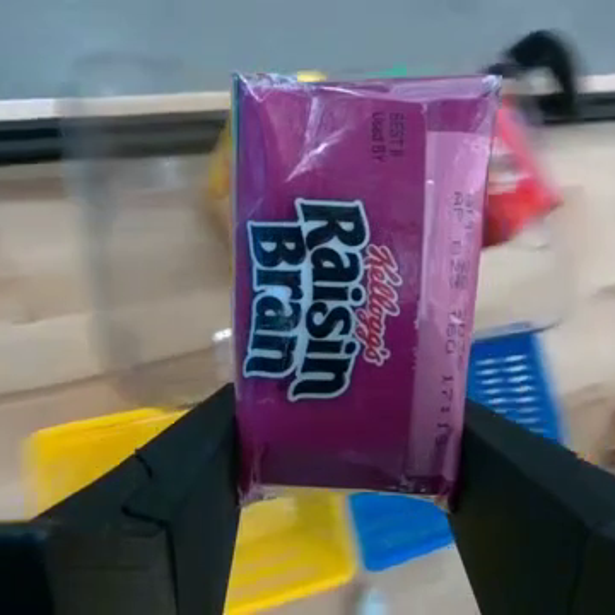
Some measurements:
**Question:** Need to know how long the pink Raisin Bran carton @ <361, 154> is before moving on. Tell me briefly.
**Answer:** About 6.2 cm, I think.

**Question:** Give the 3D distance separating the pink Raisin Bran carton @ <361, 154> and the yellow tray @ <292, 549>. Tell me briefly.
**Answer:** approx 29.5 cm

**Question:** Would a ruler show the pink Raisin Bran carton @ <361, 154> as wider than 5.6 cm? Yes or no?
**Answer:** No

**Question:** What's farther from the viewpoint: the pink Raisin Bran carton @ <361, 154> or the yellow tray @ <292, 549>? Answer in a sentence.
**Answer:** That's the yellow tray.

